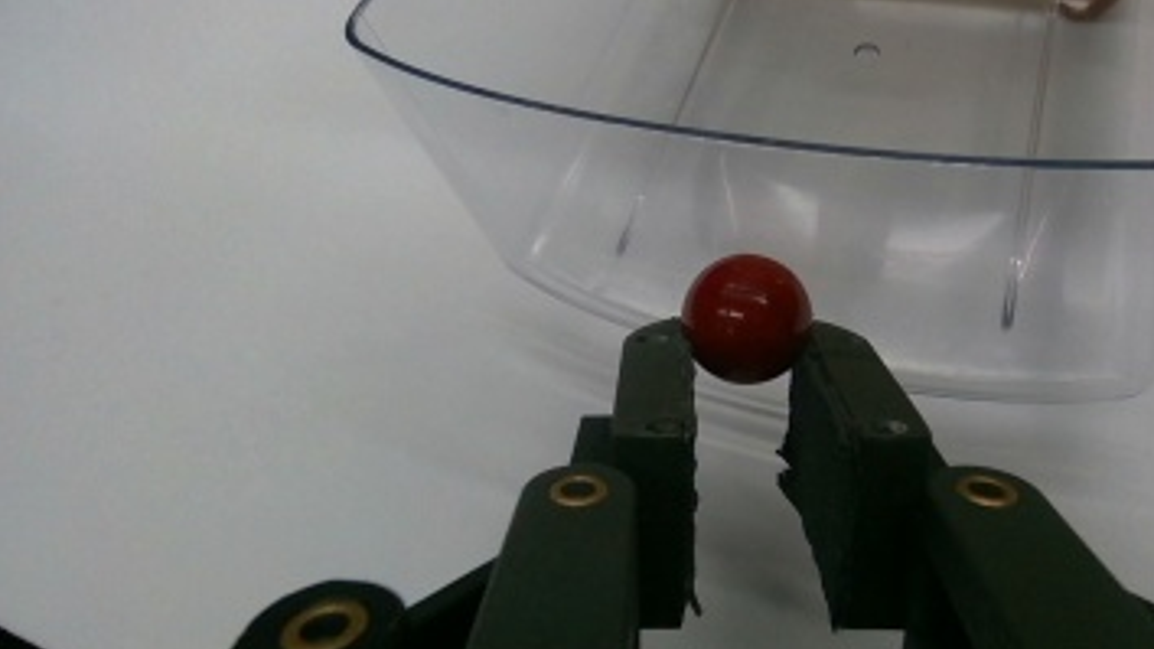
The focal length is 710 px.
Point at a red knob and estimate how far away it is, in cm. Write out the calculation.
Position in the image: (748, 317)
Opposite edges: (682, 319), (810, 319)
Size in pixels = 810 − 682 = 128 px
True size ≈ 1.8 cm
Depth = focal length × true size ÷ size in pixels = 710 × 1.8 ÷ 128 = 10.0 cm
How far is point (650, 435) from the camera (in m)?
0.075
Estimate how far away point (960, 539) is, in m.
0.063
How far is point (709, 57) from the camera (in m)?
0.200
